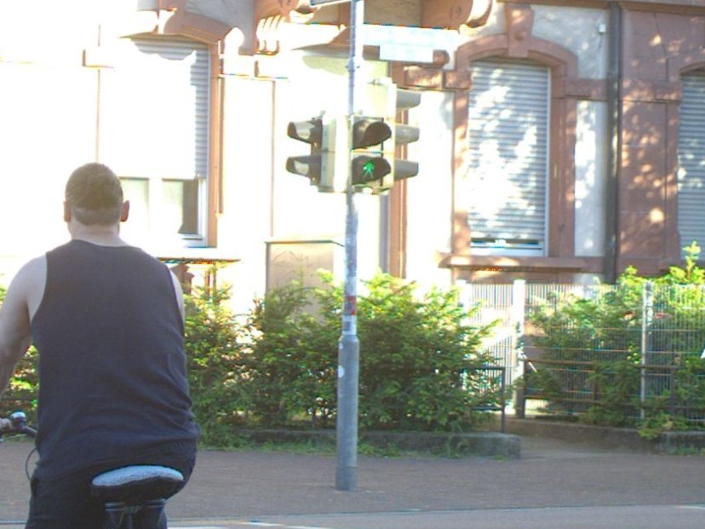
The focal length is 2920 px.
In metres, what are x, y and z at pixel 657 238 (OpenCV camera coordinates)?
(3.24, -0.28, 31.14)

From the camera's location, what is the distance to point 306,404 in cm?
2565

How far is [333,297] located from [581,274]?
5.53 meters

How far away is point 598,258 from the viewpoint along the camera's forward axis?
30895mm

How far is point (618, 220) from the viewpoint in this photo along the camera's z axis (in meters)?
31.1

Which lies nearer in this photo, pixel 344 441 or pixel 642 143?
pixel 344 441

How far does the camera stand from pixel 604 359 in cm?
2767

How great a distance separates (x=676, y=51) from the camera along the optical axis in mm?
31217

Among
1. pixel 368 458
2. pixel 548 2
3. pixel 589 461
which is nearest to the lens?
pixel 368 458

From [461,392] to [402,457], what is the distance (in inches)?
31.3

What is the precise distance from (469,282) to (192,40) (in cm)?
390

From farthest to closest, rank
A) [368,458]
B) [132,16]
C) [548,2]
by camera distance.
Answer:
1. [548,2]
2. [132,16]
3. [368,458]

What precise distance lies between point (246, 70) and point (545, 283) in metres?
4.10

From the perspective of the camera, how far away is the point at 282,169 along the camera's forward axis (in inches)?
1143

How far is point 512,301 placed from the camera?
2608 cm

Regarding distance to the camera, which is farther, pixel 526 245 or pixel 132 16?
pixel 526 245

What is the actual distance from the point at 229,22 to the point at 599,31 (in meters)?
4.43

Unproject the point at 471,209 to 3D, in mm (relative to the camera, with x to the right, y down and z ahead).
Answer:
(1224, -555, 30105)

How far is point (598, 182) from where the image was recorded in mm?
30904

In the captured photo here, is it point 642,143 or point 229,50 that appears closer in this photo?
point 229,50

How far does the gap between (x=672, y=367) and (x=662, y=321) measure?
555mm

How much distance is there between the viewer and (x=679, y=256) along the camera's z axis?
31.2 metres

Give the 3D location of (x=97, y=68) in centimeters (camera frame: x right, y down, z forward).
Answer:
(-245, -187, 2803)
